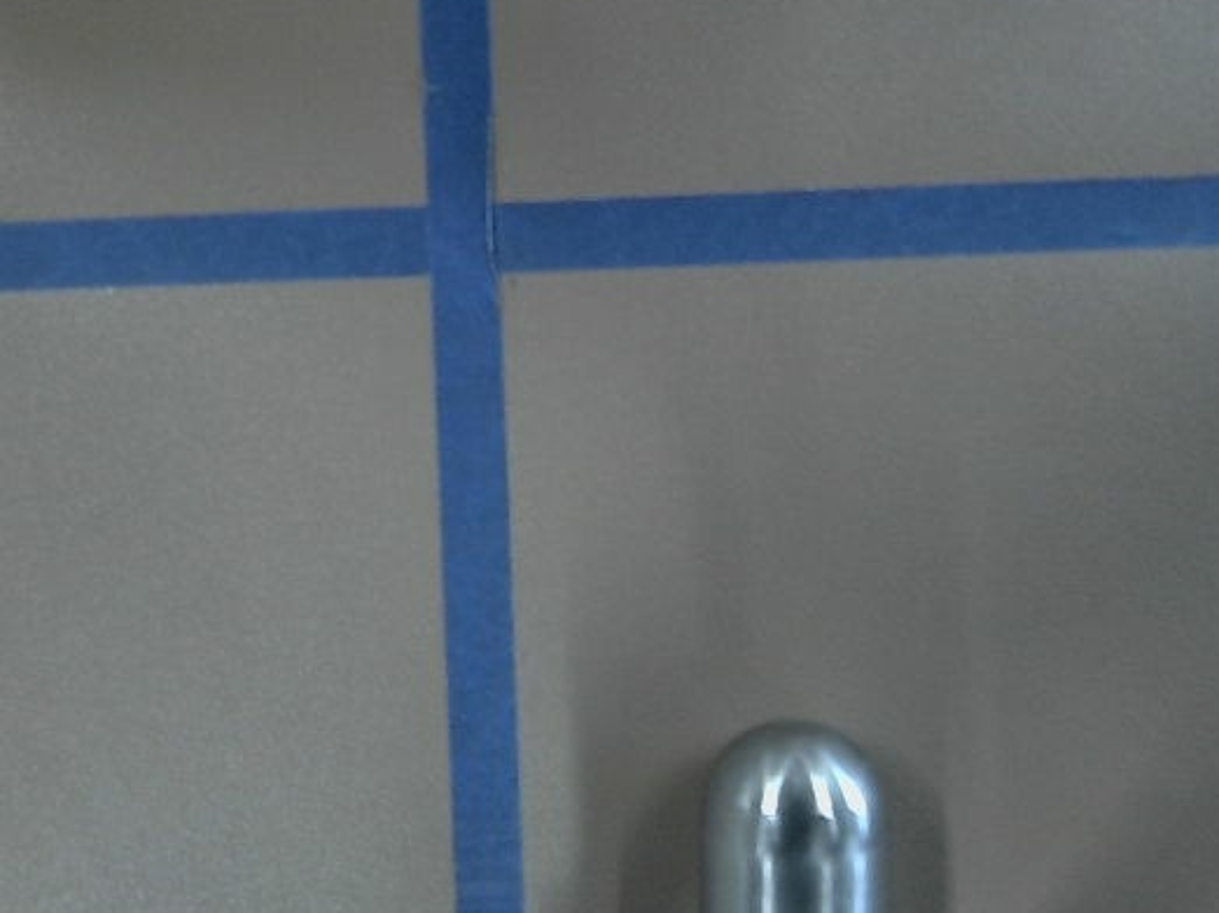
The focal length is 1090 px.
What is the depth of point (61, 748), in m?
0.157
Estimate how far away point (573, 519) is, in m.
0.155
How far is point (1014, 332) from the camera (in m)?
0.152
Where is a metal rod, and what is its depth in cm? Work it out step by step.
Position in the image: (795, 792)
Edges: (705, 885), (880, 887)
Size in pixels = √((880 − 705)² + (887 − 885)²) = 175 px
Physical size ≈ 2.4 cm
Distance from the camera = focal length × physical size / size in pixels = 1090 × 2.4 / 175 = 14.9 cm
